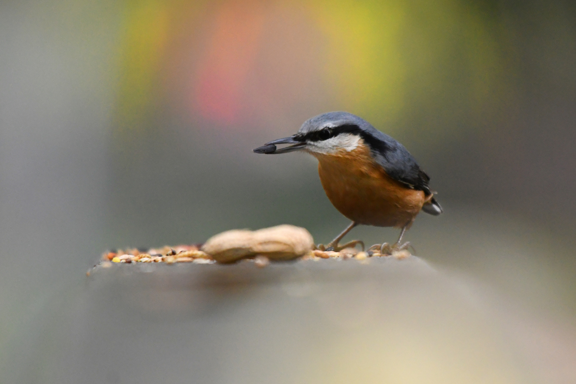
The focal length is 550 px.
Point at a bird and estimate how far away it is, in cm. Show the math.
Position in the image: (363, 175)
Endpoints: (303, 125), (413, 218)
Size in pixels = √((413 - 303)² + (218 - 125)²) = 144 px
Actual size ≈ 5.8 cm
Distance from the camera = focal length · actual size / size in pixels = 550 · 5.8 / 144 = 22.2 cm
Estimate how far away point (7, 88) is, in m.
0.294
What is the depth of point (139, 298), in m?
0.156
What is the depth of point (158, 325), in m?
0.156
